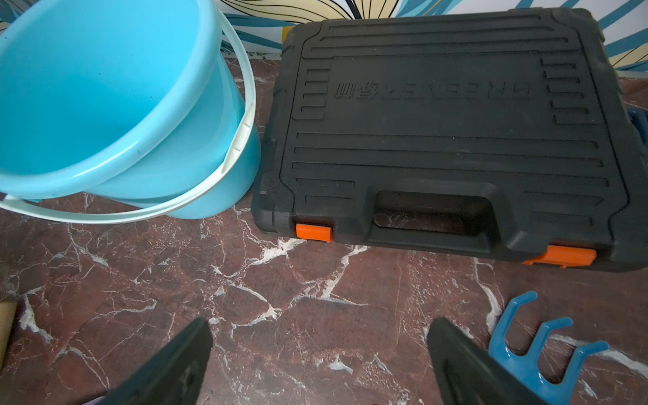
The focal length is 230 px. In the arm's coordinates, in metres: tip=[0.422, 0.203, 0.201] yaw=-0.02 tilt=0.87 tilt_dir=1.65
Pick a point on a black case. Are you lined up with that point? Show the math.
Black case: pixel (466, 114)
Where the gripper would land if lowered vertically: (338, 311)
Offset right in the picture ≈ 0.141 m
Offset up in the picture ≈ 0.177 m
Picture right, in the arm's axes = (cos(yaw), sin(yaw)) = (cos(-0.02), sin(-0.02)) = (1.000, -0.020)
Picture up, in the arm's axes = (-sin(yaw), cos(yaw)) = (0.020, 1.000)
Move = offset right × picture right + offset up × picture up = 0.141 × (1.000, -0.020) + 0.177 × (0.020, 1.000) = (0.145, 0.174) m
Target = tip + move = (0.422, 0.203) + (0.145, 0.174) = (0.567, 0.377) m
Distance to move = √(0.145² + 0.174²) = 0.226 m
Lined up (within 0.02 m)? 0.226 ≥ 0.02, so no
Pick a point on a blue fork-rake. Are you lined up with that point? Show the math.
Blue fork-rake: pixel (520, 366)
Where the gripper would land if lowered vertically: (338, 311)
Offset right in the picture ≈ 0.176 m
Offset up in the picture ≈ -0.043 m
Picture right, in the arm's axes = (cos(yaw), sin(yaw)) = (cos(-0.02), sin(-0.02)) = (1.000, -0.020)
Picture up, in the arm's axes = (-sin(yaw), cos(yaw)) = (0.020, 1.000)
Move = offset right × picture right + offset up × picture up = 0.176 × (1.000, -0.020) + (-0.043) × (0.020, 1.000) = (0.175, -0.047) m
Target = tip + move = (0.422, 0.203) + (0.175, -0.047) = (0.597, 0.156) m
Distance to move = √(0.175² + (-0.047)²) = 0.181 m
Lined up (within 0.02 m)? 0.181 ≥ 0.02, so no
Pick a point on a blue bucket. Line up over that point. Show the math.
Blue bucket: pixel (127, 120)
Where the gripper would land if lowered vertically: (338, 311)
Offset right in the picture ≈ -0.267 m
Offset up in the picture ≈ 0.214 m
Picture right, in the arm's axes = (cos(yaw), sin(yaw)) = (cos(-0.02), sin(-0.02)) = (1.000, -0.020)
Picture up, in the arm's axes = (-sin(yaw), cos(yaw)) = (0.020, 1.000)
Move = offset right × picture right + offset up × picture up = -0.267 × (1.000, -0.020) + 0.214 × (0.020, 1.000) = (-0.263, 0.219) m
Target = tip + move = (0.422, 0.203) + (-0.263, 0.219) = (0.159, 0.422) m
Distance to move = √((-0.263)² + 0.219²) = 0.342 m
Lined up to begin with (within 0.02 m)? 0.342 ≥ 0.02, so no
